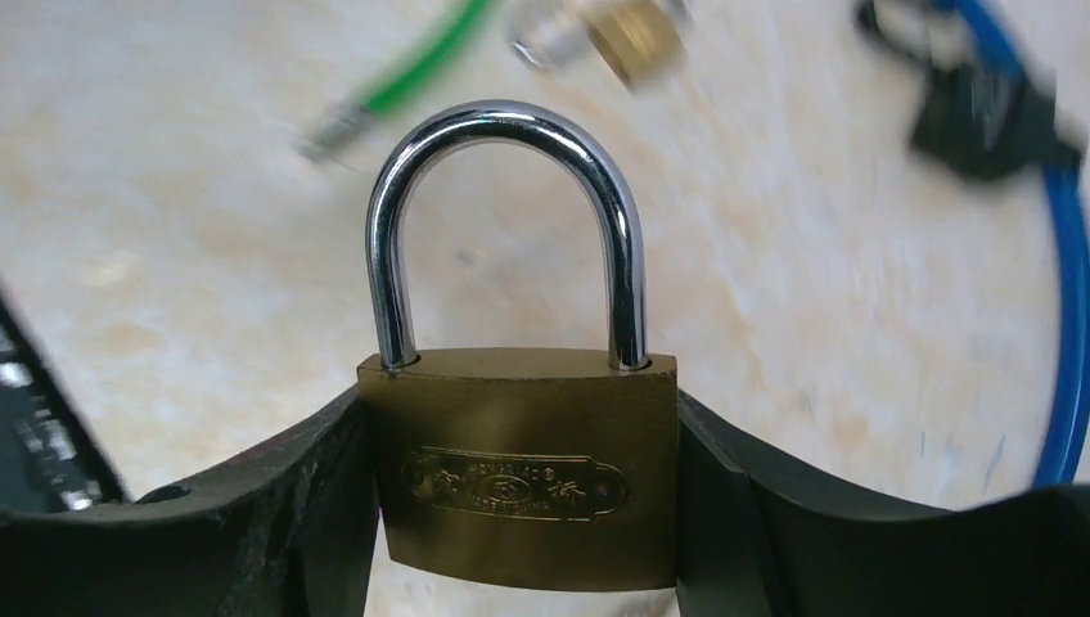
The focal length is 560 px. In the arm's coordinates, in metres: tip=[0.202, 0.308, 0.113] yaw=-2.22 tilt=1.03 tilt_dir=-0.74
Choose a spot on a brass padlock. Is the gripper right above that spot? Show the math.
Brass padlock: pixel (521, 474)
Where the gripper would land: (530, 389)
Error right in the picture ~ -0.006 m
Error up in the picture ~ -0.017 m
Picture right, in the arm's axes = (cos(yaw), sin(yaw)) = (cos(-2.22), sin(-2.22)) = (-0.605, -0.797)
Picture up, in the arm's axes = (-sin(yaw), cos(yaw)) = (0.797, -0.605)
Move = error right * picture right + error up * picture up = -0.006 * (-0.605, -0.797) + (-0.017) * (0.797, -0.605) = (-0.010, 0.015) m
New position = tip + move = (0.202, 0.308) + (-0.010, 0.015) = (0.192, 0.323) m
Length of the move = sqrt((-0.010)**2 + 0.015**2) = 0.018 m
Lined up (within 0.02 m)? 0.018 < 0.02, so yes
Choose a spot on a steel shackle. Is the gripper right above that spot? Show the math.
Steel shackle: pixel (500, 193)
Where the gripper would land: (530, 389)
Error right in the picture ~ -0.002 m
Error up in the picture ~ 0.089 m
Picture right, in the arm's axes = (cos(yaw), sin(yaw)) = (cos(-2.22), sin(-2.22)) = (-0.605, -0.797)
Picture up, in the arm's axes = (-sin(yaw), cos(yaw)) = (0.797, -0.605)
Move = error right * picture right + error up * picture up = -0.002 * (-0.605, -0.797) + 0.089 * (0.797, -0.605) = (0.072, -0.052) m
New position = tip + move = (0.202, 0.308) + (0.072, -0.052) = (0.274, 0.256) m
Length of the move = sqrt(0.072**2 + (-0.052)**2) = 0.089 m
Lined up (within 0.02 m)? 0.089 >= 0.02, so no
